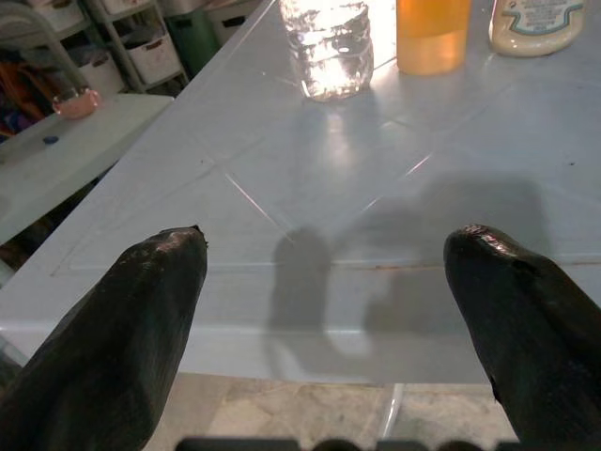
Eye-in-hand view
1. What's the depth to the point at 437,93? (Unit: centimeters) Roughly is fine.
Its depth is about 27 cm.
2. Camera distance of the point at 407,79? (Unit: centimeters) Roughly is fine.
About 30 cm.
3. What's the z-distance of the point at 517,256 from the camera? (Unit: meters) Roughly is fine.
Somewhere near 0.08 m.
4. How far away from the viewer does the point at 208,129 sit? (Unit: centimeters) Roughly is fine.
Looks like 31 cm.
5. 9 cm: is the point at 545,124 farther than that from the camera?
yep
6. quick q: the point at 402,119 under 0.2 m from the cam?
nope
